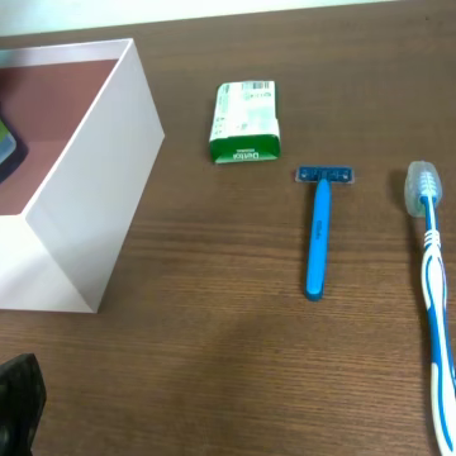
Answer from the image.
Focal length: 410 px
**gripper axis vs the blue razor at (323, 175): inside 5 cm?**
No

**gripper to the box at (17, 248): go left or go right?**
Left

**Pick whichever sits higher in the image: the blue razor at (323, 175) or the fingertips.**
The blue razor at (323, 175)

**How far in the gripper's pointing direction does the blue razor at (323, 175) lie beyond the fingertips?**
22.7 cm

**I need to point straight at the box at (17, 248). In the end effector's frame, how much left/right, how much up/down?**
Left 11.7 cm and down 2.8 cm

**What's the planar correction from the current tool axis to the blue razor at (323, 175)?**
Right 6.2 cm and down 2.3 cm

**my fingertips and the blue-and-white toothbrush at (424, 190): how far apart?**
21.9 cm

